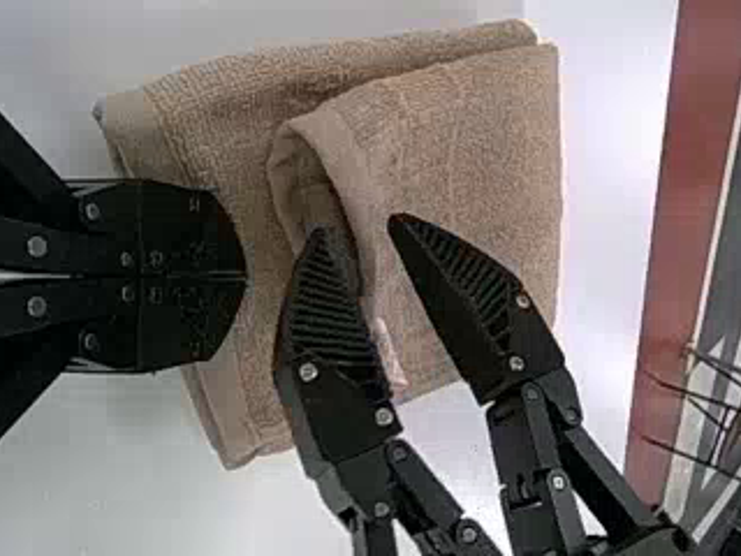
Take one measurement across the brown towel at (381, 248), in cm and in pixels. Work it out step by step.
Physical size ~ 16.8 cm
Opposite edges: (313, 46), (430, 390)
Size in pixels = sqrt((430 - 313)**2 + (390 - 46)**2) = 363 px
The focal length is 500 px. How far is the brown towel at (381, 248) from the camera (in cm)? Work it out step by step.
Depth = focal length * physical size / size in pixels = 500 * 16.8 / 363 = 23.1 cm
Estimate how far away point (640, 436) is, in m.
3.21
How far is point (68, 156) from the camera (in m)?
0.17
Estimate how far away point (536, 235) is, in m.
0.27
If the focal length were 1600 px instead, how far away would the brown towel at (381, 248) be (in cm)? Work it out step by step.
Depth = focal length * physical size / size in pixels = 1600 * 16.8 / 363 = 74.0 cm
